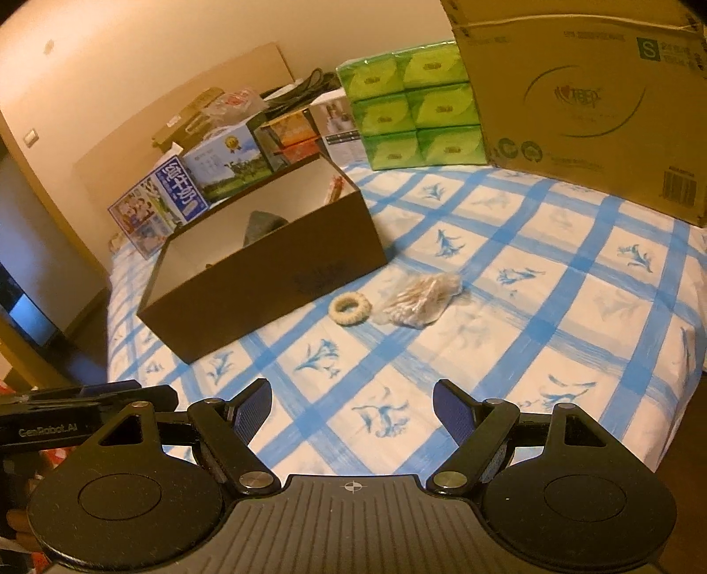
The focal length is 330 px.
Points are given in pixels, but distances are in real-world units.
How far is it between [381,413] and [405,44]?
128.7 centimetres

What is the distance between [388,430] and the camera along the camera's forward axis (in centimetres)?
28.2

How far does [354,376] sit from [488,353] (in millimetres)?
137

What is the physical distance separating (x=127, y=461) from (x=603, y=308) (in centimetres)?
37.4

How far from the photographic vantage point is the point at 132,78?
1131 millimetres

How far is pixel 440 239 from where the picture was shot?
0.439 m

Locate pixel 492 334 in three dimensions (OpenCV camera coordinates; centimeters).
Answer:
(13.8, 2.9, 30.8)

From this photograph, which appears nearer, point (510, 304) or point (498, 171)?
point (510, 304)

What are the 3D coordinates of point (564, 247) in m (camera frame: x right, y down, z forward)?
(0.258, -0.070, 0.341)

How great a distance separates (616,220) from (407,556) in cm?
47.5

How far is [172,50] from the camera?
1180 mm

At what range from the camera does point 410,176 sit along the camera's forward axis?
597mm

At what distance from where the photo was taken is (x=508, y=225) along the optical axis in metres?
0.405

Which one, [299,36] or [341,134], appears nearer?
[341,134]

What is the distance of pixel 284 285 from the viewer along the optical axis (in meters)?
0.419

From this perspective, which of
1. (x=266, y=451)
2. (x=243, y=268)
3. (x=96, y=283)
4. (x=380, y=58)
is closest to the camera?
(x=266, y=451)

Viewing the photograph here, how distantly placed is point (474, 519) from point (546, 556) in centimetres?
1.5

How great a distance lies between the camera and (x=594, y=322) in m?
0.263

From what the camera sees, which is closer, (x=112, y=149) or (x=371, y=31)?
(x=371, y=31)

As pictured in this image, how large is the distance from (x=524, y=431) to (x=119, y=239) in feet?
5.671

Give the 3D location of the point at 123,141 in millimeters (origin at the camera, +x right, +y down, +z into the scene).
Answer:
(-1159, -826, 1221)

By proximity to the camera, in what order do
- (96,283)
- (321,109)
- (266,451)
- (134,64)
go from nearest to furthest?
(266,451)
(321,109)
(134,64)
(96,283)

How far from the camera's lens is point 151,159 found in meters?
1.345
